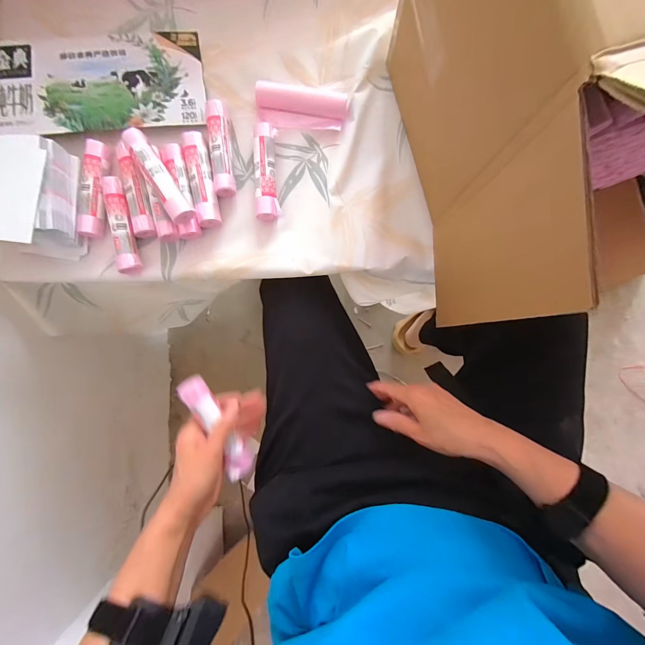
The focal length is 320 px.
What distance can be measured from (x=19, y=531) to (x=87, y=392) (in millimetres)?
209

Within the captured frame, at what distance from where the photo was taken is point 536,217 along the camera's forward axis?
300 mm

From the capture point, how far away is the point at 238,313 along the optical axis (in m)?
0.895

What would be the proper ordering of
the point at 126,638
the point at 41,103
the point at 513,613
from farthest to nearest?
the point at 41,103, the point at 126,638, the point at 513,613

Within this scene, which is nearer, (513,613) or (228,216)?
(513,613)

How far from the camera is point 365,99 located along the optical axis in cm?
43.7

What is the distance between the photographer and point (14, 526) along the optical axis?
447 millimetres

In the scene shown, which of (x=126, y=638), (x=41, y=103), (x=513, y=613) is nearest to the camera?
(x=513, y=613)

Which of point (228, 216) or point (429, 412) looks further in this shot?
point (228, 216)

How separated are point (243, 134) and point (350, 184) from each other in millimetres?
161

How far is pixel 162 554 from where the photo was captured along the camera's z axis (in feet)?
0.960

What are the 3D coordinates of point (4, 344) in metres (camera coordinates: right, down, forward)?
(-0.427, 0.030, 0.435)

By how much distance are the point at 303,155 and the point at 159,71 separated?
0.217m

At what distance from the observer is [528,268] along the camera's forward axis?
323 mm

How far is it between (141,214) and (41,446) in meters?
0.392

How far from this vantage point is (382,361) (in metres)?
0.913

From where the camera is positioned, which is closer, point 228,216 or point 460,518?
point 460,518

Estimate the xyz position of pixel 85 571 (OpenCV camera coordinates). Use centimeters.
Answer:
(-39.5, 41.5, 54.0)

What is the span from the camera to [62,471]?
52.7 cm

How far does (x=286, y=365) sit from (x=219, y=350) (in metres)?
0.530

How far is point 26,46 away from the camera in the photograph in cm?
41.8

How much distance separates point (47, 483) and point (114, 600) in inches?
13.33

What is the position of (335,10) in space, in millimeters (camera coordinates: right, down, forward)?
(18, -429, 446)
